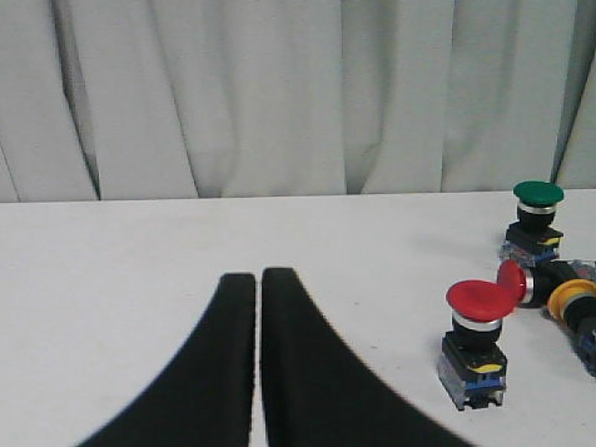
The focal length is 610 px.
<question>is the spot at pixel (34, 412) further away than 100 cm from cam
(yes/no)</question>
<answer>no</answer>
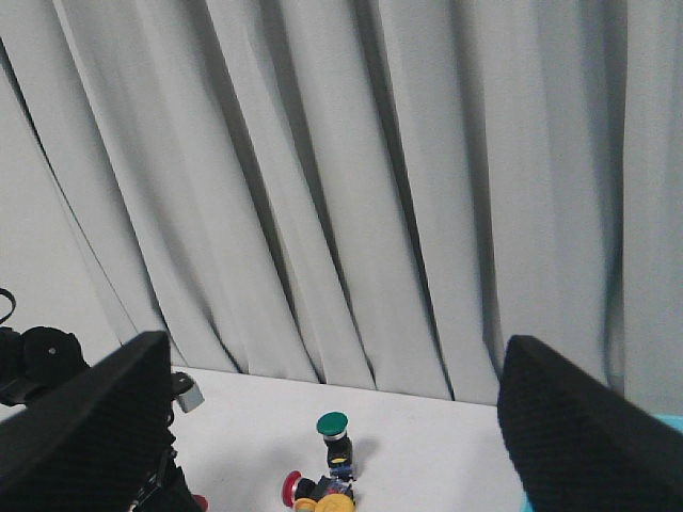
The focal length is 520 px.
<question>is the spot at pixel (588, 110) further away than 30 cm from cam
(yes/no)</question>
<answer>yes</answer>
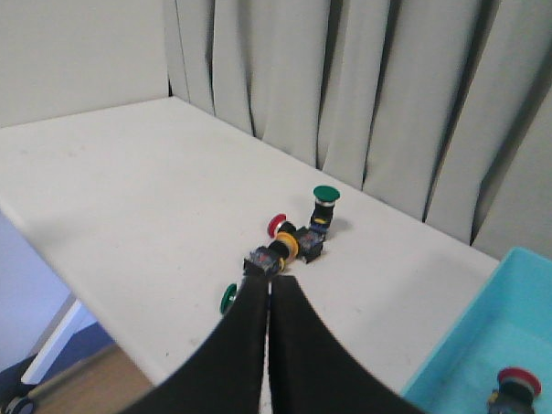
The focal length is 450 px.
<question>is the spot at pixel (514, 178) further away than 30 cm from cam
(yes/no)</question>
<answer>yes</answer>
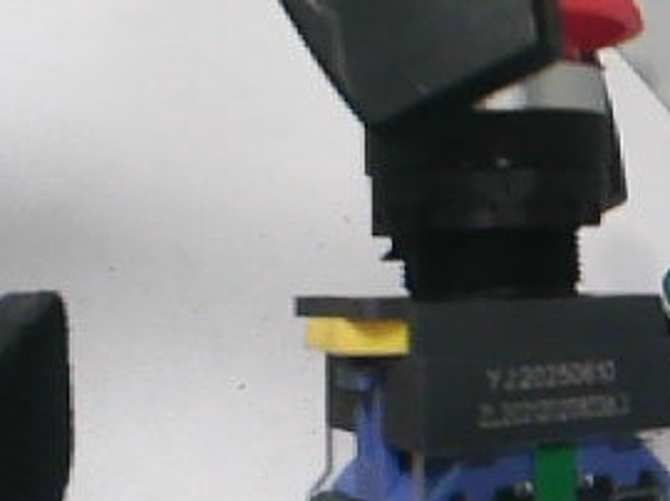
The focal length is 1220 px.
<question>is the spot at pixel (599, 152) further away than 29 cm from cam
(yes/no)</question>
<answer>no</answer>
